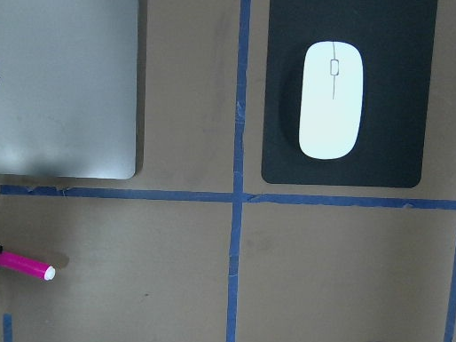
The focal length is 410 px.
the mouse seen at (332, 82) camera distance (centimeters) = 39.4
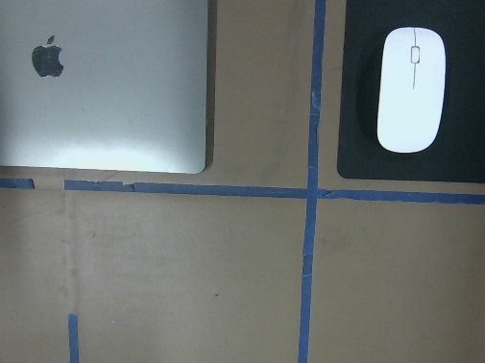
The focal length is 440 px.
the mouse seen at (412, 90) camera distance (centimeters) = 40.7
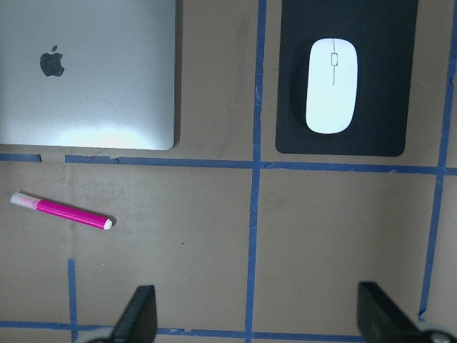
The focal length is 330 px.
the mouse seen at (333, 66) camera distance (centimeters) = 39.2
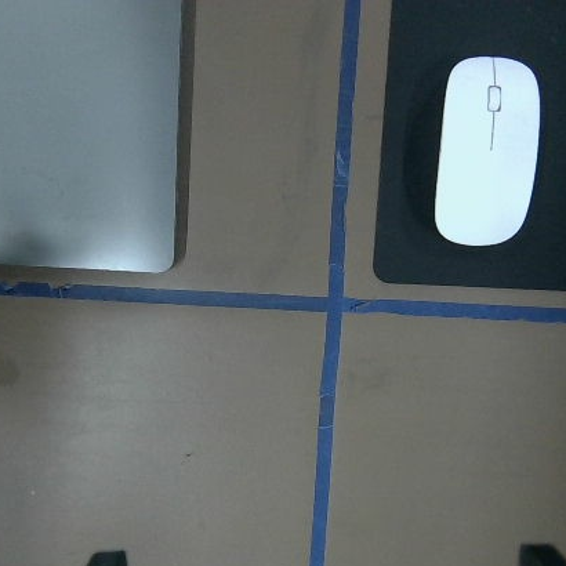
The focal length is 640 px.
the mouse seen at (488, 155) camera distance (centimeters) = 38.6
